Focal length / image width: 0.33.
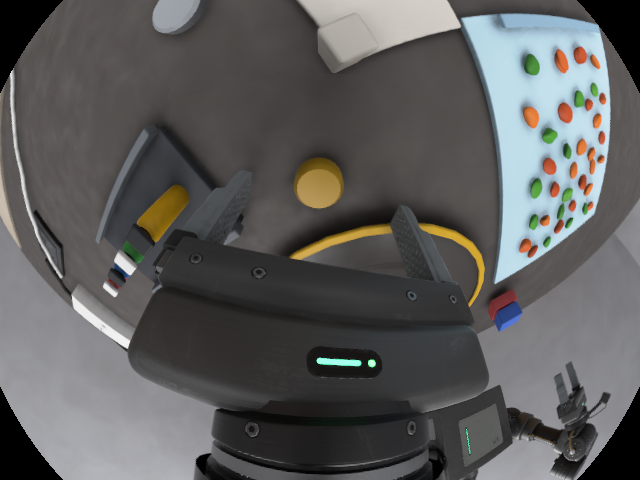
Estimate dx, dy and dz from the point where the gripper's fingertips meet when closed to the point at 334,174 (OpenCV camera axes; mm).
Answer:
(6, -14, -11)

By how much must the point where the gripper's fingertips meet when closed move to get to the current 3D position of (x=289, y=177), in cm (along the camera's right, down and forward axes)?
(-2.8, -1.9, 0.8)

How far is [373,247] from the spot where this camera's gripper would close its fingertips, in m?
0.067

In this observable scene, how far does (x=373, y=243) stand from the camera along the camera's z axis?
0.596 ft

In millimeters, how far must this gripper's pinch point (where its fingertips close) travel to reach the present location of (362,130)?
56

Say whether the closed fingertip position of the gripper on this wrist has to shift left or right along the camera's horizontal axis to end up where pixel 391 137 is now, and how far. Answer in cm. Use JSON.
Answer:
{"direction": "right", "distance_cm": 4.8}

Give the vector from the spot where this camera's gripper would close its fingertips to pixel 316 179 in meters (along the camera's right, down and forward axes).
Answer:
(-0.007, -0.011, -0.009)

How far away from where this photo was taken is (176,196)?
5.42 inches

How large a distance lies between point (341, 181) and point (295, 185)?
0.032m

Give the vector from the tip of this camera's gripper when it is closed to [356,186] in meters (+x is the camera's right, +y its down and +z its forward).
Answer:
(0.025, -0.013, 0.013)

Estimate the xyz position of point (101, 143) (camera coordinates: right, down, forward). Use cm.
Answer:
(-22.2, -9.8, 11.5)

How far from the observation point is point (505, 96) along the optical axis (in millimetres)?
93

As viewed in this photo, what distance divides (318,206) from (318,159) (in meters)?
0.034

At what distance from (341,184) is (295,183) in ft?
0.106

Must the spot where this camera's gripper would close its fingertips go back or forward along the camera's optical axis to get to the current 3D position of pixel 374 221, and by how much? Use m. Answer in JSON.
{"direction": "forward", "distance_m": 0.035}

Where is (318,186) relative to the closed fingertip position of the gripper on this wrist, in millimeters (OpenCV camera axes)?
(-5, -7, -6)

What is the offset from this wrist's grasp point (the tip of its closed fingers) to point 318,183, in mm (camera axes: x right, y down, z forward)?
(-5, -9, -7)

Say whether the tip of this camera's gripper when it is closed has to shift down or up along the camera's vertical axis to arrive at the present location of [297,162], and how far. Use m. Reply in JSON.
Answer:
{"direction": "up", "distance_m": 0.028}

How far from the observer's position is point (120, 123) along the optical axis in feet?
0.358

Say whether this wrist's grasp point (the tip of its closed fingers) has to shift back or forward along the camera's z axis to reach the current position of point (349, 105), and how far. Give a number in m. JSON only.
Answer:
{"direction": "back", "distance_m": 0.027}
